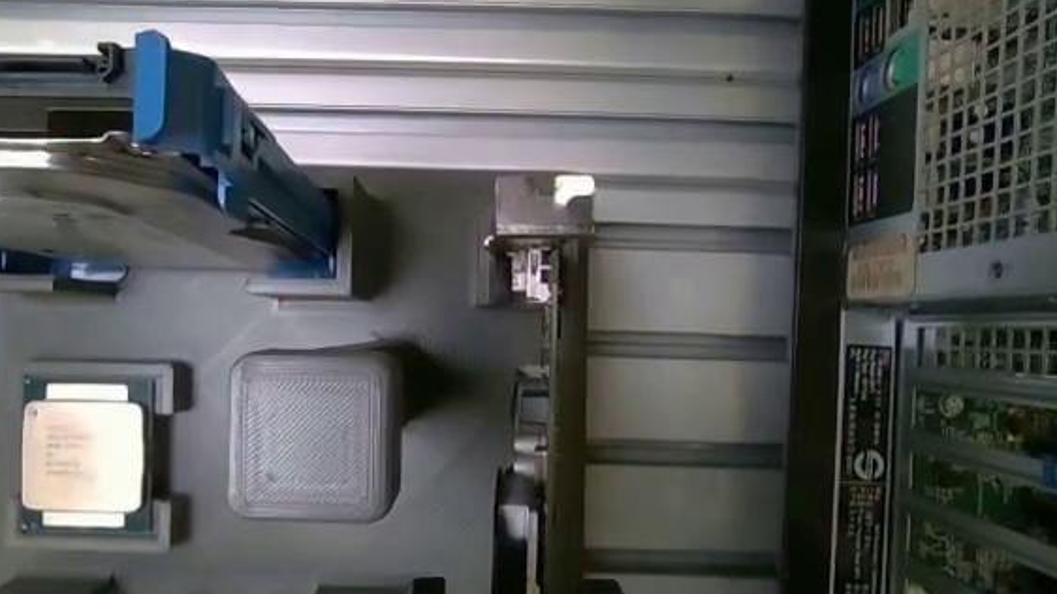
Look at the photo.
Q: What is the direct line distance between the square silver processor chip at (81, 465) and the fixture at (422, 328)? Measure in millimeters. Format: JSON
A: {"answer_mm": 125}
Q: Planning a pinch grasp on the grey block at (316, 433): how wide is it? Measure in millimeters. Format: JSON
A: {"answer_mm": 29}
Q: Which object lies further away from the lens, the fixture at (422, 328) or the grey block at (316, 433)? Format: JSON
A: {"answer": "fixture"}
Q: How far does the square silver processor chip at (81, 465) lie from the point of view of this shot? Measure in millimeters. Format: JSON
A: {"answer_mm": 250}
